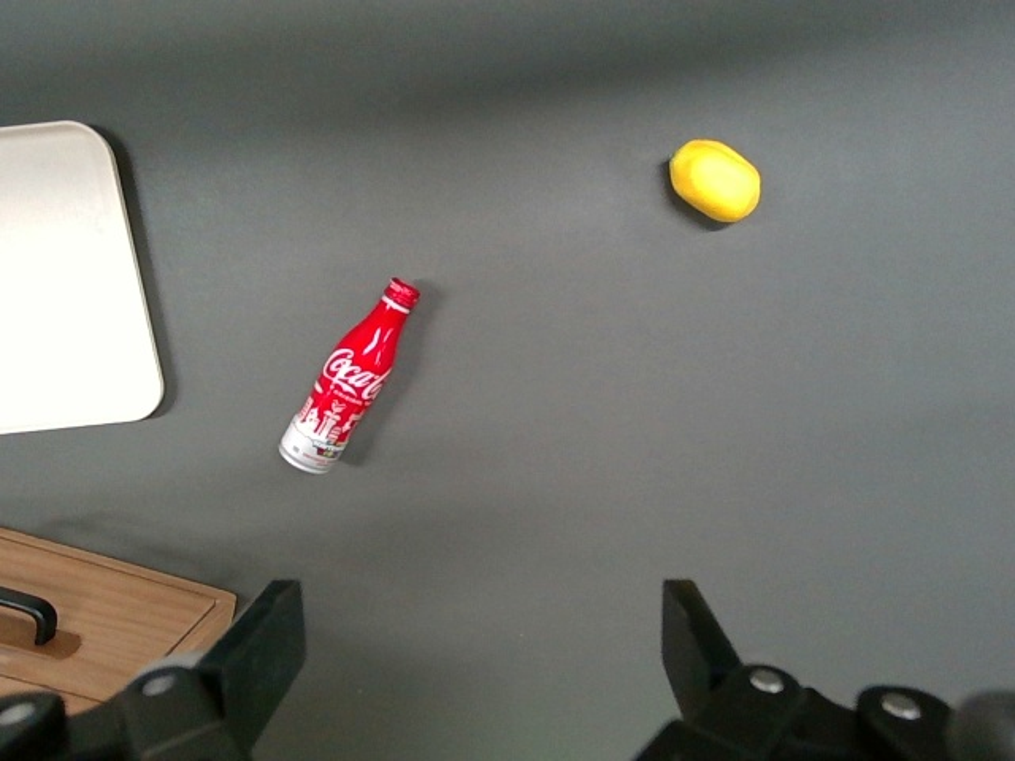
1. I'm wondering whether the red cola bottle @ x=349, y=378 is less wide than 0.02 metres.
no
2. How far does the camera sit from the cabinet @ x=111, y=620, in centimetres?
Roughly 53.5 centimetres.
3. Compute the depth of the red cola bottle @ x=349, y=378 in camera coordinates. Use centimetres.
Close to 53.0 centimetres.
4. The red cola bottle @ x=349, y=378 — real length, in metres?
I make the red cola bottle @ x=349, y=378 about 0.192 metres.
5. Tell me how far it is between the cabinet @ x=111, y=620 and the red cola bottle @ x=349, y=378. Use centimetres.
Best guess: 30.3 centimetres.
